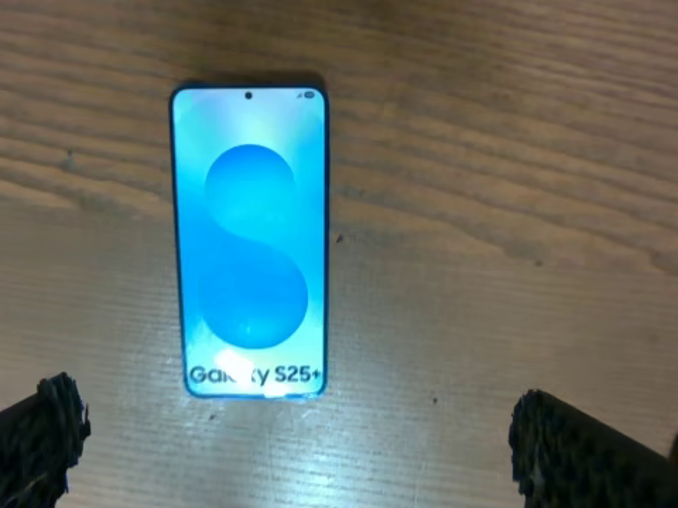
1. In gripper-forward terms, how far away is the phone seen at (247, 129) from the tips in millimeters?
147 mm
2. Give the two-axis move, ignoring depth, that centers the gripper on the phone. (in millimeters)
left by 23 mm; up by 31 mm
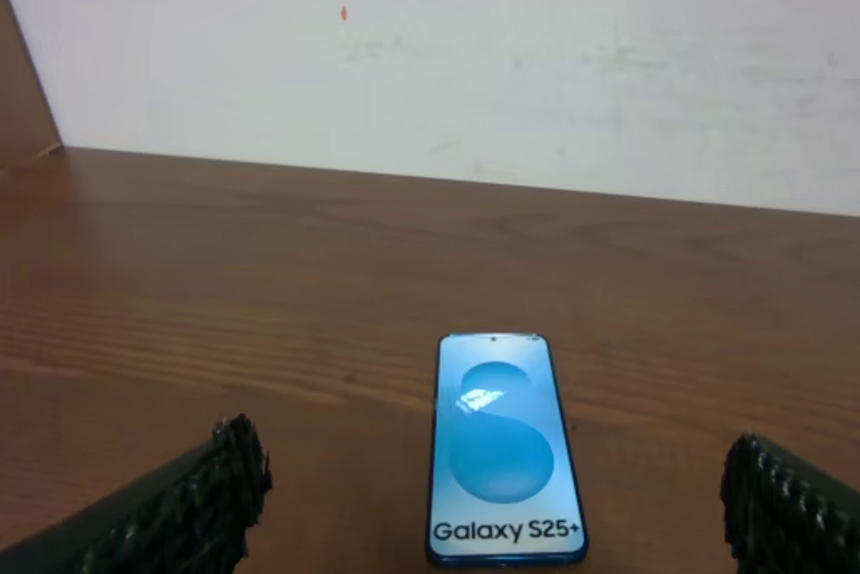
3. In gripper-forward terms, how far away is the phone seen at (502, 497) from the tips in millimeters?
119 mm
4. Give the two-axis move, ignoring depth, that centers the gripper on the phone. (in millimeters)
right by 5 mm; down by 142 mm
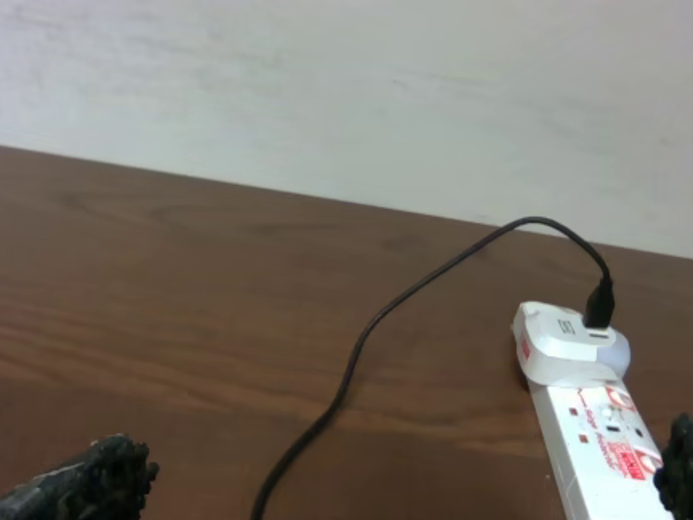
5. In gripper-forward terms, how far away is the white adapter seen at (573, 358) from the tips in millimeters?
215 mm
